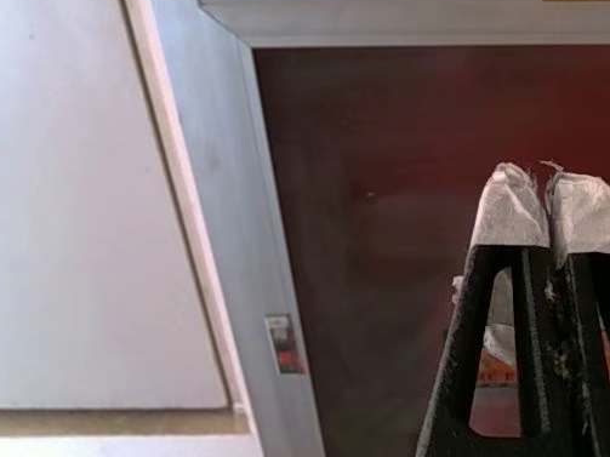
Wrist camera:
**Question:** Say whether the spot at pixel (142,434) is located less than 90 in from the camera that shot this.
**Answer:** Yes

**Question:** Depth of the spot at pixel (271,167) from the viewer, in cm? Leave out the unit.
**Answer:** 71.2

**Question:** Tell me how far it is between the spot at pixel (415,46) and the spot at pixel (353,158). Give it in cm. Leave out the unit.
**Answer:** 12.2

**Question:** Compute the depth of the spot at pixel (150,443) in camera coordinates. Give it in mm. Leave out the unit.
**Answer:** 1334

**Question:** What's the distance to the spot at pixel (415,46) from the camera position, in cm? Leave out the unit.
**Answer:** 61.0

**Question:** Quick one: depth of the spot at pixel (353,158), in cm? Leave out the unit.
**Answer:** 69.1

